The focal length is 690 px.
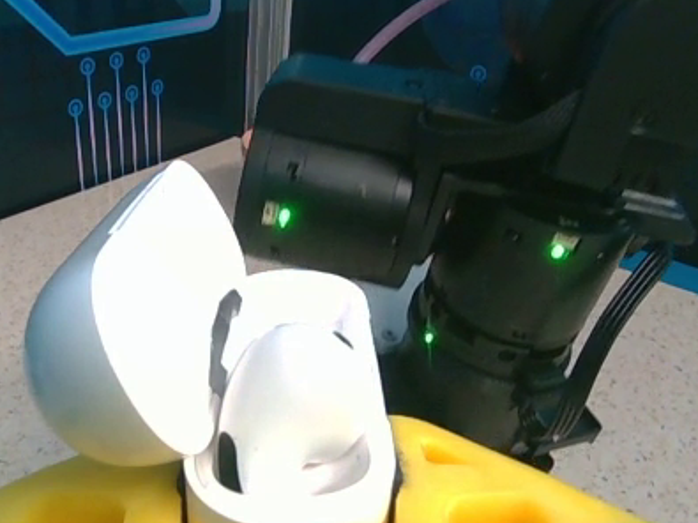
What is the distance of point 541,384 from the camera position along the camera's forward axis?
248mm

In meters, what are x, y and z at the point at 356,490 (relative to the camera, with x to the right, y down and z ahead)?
(0.000, 0.021, 0.066)

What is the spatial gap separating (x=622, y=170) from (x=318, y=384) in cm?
14.4

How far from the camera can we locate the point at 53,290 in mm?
61

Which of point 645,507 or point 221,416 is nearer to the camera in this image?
point 221,416

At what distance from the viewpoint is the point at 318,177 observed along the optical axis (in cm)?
21.0

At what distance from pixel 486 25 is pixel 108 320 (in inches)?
28.24

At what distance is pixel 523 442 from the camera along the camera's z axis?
27.2 cm

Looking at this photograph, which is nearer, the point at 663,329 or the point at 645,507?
the point at 645,507

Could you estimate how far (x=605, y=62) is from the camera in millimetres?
169

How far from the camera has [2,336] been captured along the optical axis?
0.472 m

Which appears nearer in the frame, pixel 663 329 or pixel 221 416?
pixel 221 416

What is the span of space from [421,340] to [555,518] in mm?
190

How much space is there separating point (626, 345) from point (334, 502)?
0.530m

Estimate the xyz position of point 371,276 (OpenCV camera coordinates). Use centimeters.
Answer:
(0.7, 0.5, 22.4)

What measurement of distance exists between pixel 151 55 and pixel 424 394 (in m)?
0.580

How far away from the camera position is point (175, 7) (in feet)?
2.367

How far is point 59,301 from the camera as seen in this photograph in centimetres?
5.9

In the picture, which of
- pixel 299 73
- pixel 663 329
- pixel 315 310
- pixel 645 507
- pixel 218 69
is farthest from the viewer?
pixel 218 69

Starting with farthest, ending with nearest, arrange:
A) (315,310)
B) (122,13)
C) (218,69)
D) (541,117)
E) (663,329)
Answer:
(218,69)
(122,13)
(663,329)
(541,117)
(315,310)

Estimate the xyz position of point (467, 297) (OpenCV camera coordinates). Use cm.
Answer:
(3.9, 1.2, 23.4)

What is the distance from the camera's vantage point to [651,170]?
18.6 cm
